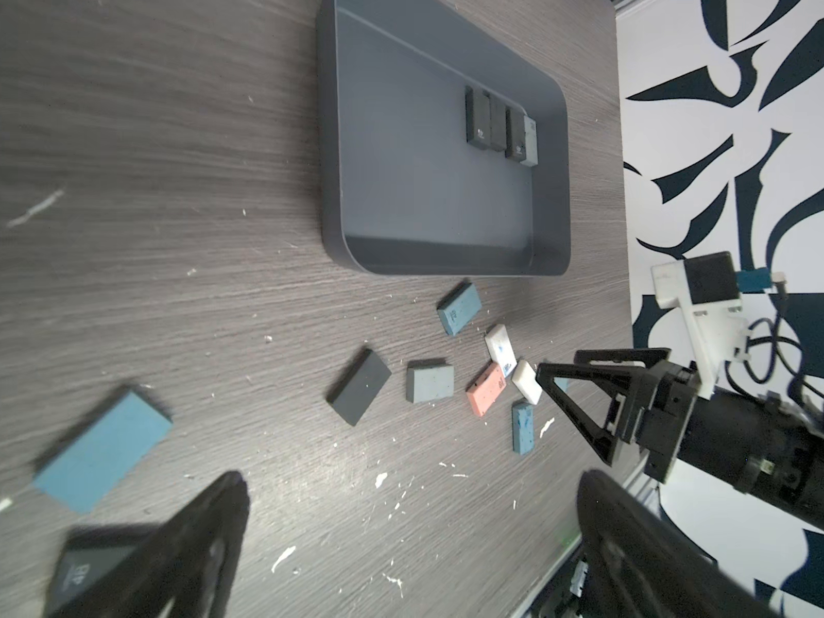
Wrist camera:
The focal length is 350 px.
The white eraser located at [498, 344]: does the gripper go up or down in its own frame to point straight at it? down
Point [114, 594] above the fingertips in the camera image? no
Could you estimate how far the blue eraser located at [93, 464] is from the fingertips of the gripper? about 15.4cm
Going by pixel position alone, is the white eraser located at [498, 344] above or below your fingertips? above
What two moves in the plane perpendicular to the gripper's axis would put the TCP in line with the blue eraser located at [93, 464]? 14.0cm to the left and 4.4cm down
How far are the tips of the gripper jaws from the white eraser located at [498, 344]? about 26.1cm
